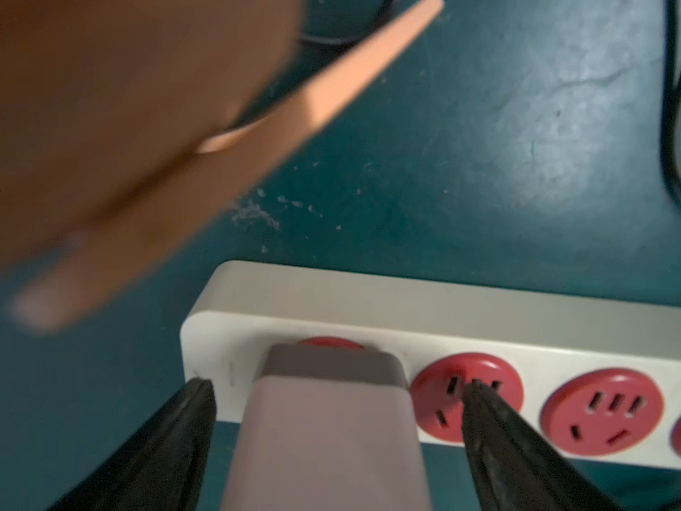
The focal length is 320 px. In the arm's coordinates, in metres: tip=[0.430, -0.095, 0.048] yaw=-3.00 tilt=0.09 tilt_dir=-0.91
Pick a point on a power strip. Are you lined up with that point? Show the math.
Power strip: at (561, 337)
Where the gripper would land: (343, 318)
Offset right in the image ≈ 0.070 m
Offset up in the image ≈ 0.013 m (measured in the arm's xy plane; from this camera angle, the point appears below the landing spot)
Image right, in the arm's axes = (cos(yaw), sin(yaw)) = (cos(-3.00), sin(-3.00)) = (-0.990, -0.141)
Image up, in the arm's axes = (-sin(yaw), cos(yaw)) = (0.141, -0.990)
Move = offset right × image right + offset up × image up = 0.070 × (-0.990, -0.141) + 0.013 × (0.141, -0.990) = (-0.067, -0.023) m
Target = tip + move = (0.430, -0.095) + (-0.067, -0.023) = (0.363, -0.118) m
Distance to move = √((-0.067)² + (-0.023)²) = 0.071 m
Lined up (within 0.02 m)? 0.071 ≥ 0.02, so no
